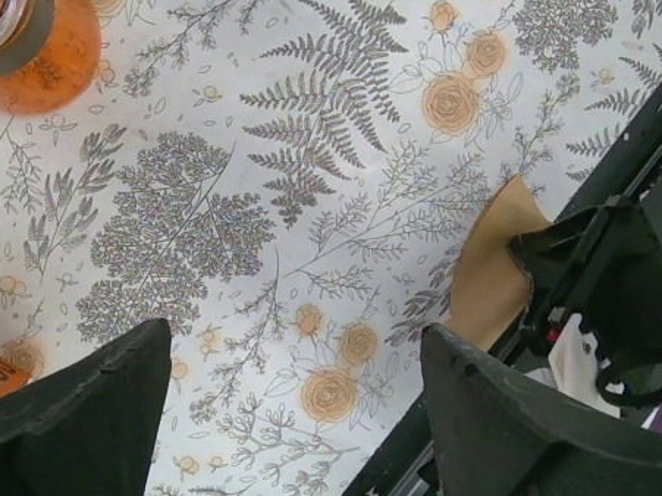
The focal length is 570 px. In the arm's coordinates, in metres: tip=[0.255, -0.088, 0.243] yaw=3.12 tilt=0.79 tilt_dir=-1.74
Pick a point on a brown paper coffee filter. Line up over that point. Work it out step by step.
Brown paper coffee filter: at (489, 285)
Where the gripper would land: (244, 259)
Offset right in the picture ≈ 0.171 m
Offset up in the picture ≈ -0.018 m
Picture right, in the arm's axes = (cos(yaw), sin(yaw)) = (cos(3.12), sin(3.12)) = (-1.000, 0.022)
Picture up, in the arm's axes = (-sin(yaw), cos(yaw)) = (-0.022, -1.000)
Move = offset right · picture right + offset up · picture up = 0.171 · (-1.000, 0.022) + (-0.018) · (-0.022, -1.000) = (-0.171, 0.022) m
Target = tip + move = (0.255, -0.088) + (-0.171, 0.022) = (0.084, -0.066) m
Length of the move = √((-0.171)² + 0.022²) = 0.172 m
Already lined up (within 0.02 m)? 0.172 ≥ 0.02, so no
